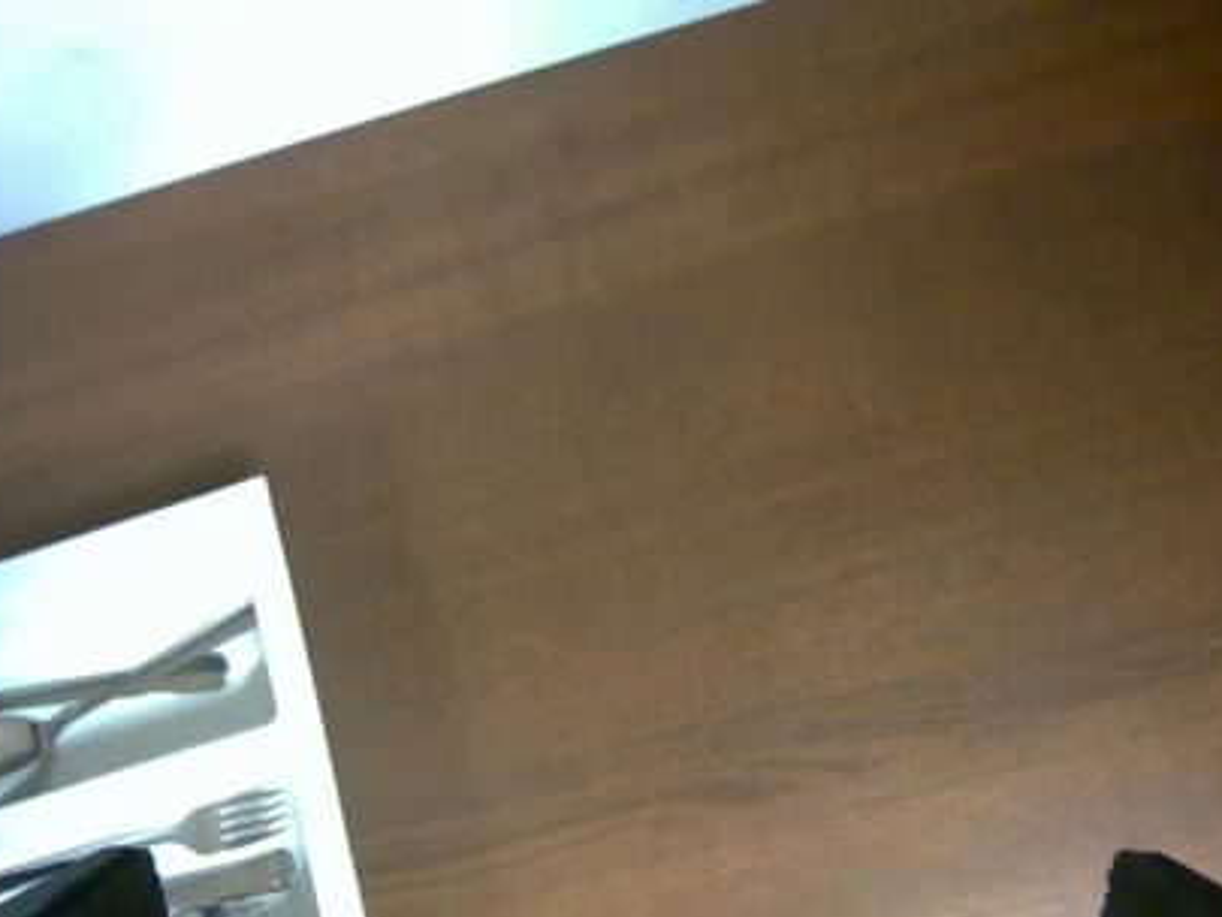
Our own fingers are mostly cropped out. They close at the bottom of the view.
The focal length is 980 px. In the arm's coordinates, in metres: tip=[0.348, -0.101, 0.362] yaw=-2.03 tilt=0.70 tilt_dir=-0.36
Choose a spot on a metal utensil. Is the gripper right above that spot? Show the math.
Metal utensil: at (239, 818)
Where the gripper would land: (689, 825)
Offset right in the picture ≈ -0.216 m
Offset up in the picture ≈ 0.001 m
Picture right, in the arm's axes = (cos(yaw), sin(yaw)) = (cos(-2.03), sin(-2.03)) = (-0.443, -0.896)
Picture up, in the arm's axes = (-sin(yaw), cos(yaw)) = (0.896, -0.443)
Move = offset right × picture right + offset up × picture up = -0.216 × (-0.443, -0.896) + 0.001 × (0.896, -0.443) = (0.097, 0.193) m
New position = tip + move = (0.348, -0.101) + (0.097, 0.193) = (0.445, 0.092) m
Length of the move = √(0.097² + 0.193²) = 0.216 m
Lined up (within 0.02 m)? 0.216 ≥ 0.02, so no
